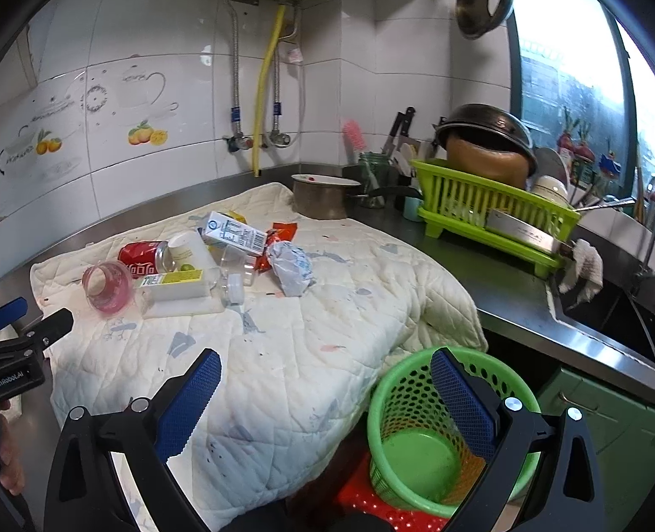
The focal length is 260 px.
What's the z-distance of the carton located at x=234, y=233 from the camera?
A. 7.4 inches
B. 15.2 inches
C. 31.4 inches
B. 15.2 inches
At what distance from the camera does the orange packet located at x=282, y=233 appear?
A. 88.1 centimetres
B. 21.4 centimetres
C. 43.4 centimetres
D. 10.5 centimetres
C. 43.4 centimetres
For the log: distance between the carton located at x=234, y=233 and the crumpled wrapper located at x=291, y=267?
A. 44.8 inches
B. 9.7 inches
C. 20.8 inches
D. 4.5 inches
D. 4.5 inches
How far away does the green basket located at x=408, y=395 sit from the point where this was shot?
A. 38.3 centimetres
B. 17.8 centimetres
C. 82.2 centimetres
A. 38.3 centimetres
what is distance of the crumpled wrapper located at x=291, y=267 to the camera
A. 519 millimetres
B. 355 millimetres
B. 355 millimetres
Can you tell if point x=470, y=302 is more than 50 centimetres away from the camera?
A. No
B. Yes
A. No
